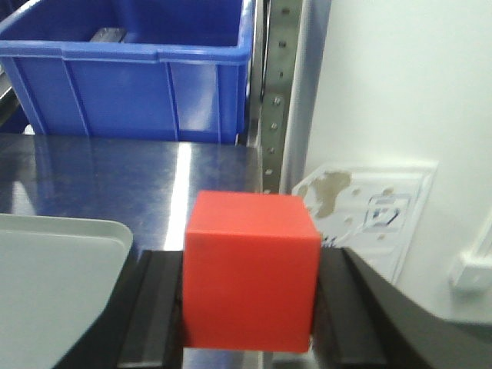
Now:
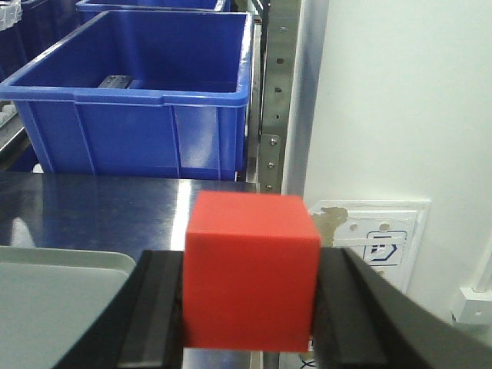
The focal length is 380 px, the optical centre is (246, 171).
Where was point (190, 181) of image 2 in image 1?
[189, 145]
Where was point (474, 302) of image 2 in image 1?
[474, 266]
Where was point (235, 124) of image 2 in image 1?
[236, 83]
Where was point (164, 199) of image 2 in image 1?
[161, 164]
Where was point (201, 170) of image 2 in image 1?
[200, 132]
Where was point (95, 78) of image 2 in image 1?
[86, 30]
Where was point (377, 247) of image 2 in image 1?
[379, 213]
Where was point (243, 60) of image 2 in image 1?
[245, 10]
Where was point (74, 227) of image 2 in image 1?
[67, 193]
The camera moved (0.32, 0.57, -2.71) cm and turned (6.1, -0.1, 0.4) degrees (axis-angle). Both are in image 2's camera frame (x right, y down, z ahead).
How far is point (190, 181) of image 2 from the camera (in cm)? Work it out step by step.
In image 1: (189, 145)
Lens distortion: small
With the camera's turn undone = (189, 145) rotated by (-6.1, 0.1, -0.4) degrees = (190, 186)
Shift in y = 186 − 181 = 5 px, too small to triangulate
Depth ≈ 57.5 cm
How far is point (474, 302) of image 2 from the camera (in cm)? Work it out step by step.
In image 1: (474, 266)
Lens distortion: small
With the camera's turn undone = (474, 266) rotated by (-6.1, 0.1, -0.4) degrees = (483, 309)
Shift in x = 483 − 474 = 9 px, too small to triangulate
Depth ≈ 95.3 cm
